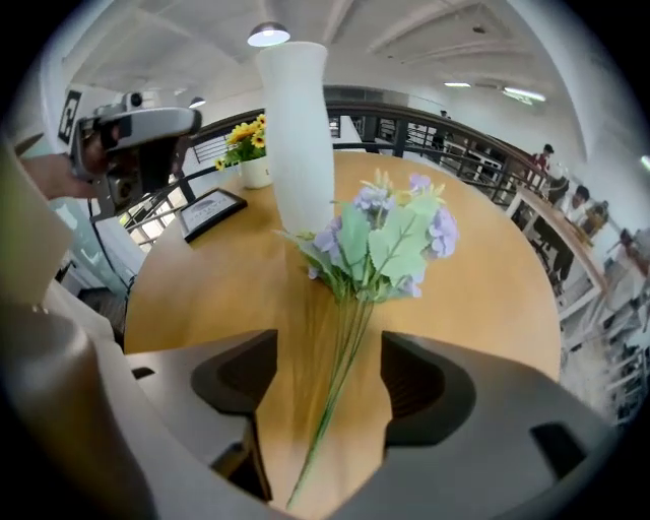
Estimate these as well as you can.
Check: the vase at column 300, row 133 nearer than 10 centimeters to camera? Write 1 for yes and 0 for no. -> 0
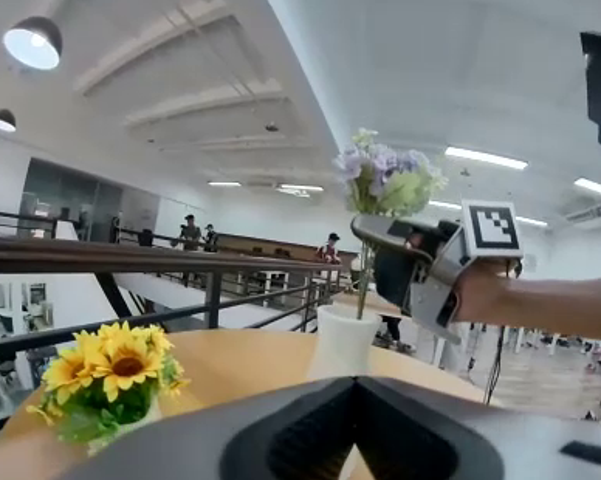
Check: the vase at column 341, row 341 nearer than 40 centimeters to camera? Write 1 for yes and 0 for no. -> 1
